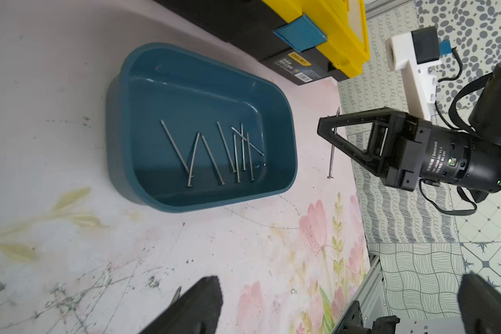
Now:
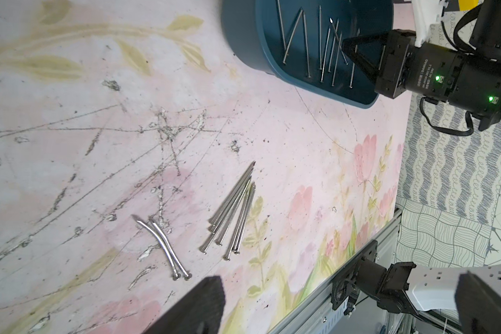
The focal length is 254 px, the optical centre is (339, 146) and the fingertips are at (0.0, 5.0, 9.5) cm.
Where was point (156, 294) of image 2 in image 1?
out of view
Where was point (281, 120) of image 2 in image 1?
[202, 234]
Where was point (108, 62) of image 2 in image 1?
out of view
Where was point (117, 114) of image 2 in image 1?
[5, 311]
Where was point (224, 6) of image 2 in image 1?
[109, 166]
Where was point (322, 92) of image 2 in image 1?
[240, 195]
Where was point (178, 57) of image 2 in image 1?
[68, 230]
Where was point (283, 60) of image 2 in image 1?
[188, 184]
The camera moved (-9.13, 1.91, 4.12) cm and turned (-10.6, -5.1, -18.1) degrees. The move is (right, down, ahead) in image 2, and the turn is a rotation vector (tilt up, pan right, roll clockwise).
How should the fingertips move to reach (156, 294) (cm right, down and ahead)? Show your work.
Same point in image 1: out of view, so can't triangulate
Depth by eye ≈ 22.7 cm
Right of the camera ≈ -16.4 cm
Down from the camera ≈ 12.4 cm
Offset = (right, down, depth) - fingertips = (-16.4, 12.4, 22.7) - (0.0, 5.0, 9.5) = (-16.4, 7.4, 13.2) cm
Would the fingertips close on that exact spot? no
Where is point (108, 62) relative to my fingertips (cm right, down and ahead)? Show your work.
Same point in image 1: out of view, so can't triangulate
Depth by eye ≈ 17.2 cm
Right of the camera ≈ -15.7 cm
Down from the camera ≈ -5.3 cm
Offset = (right, down, depth) - fingertips = (-15.7, -5.3, 17.2) - (0.0, 5.0, 9.5) = (-15.7, -10.3, 7.7) cm
Would the fingertips close on that exact spot? no
